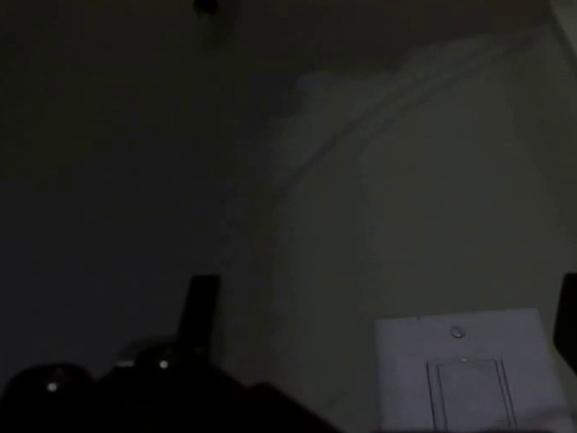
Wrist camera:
Measured in 3D, the distance from the point at (x=350, y=16) to the point at (x=211, y=152) is 7.7 inches.
Measured in 3D, the distance from the point at (x=326, y=224) to the point at (x=355, y=137) is 3.2 inches.
Measured in 3D, the distance from the point at (x=283, y=136) to the point at (x=399, y=420) is 8.8 inches.
Looking through the camera, the point at (x=326, y=224) is about 14.3 inches away.
Between the point at (x=399, y=420) and the point at (x=211, y=152), the one more in the foreground is the point at (x=399, y=420).
Measured from the camera, the farther of the point at (x=355, y=137) and the point at (x=350, y=16) is the point at (x=350, y=16).
The distance between the camera and the point at (x=86, y=280) comes out to 14.4 inches.
The depth at the point at (x=283, y=136) is 17.1 inches.
